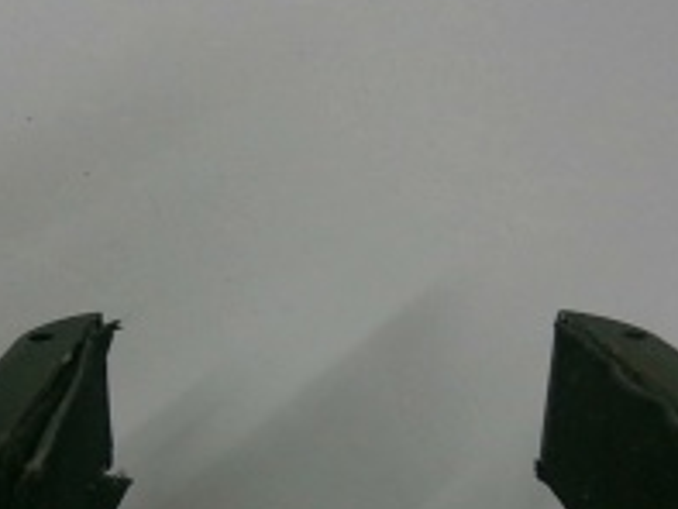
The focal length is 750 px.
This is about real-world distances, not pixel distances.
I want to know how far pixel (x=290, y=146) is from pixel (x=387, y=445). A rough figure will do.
0.06 m.
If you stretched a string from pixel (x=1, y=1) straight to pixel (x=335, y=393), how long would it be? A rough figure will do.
0.11 m.
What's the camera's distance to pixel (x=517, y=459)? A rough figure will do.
0.14 m.
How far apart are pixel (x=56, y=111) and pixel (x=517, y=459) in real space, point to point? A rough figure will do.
0.11 m.
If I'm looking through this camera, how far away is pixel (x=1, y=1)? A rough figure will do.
0.16 m.
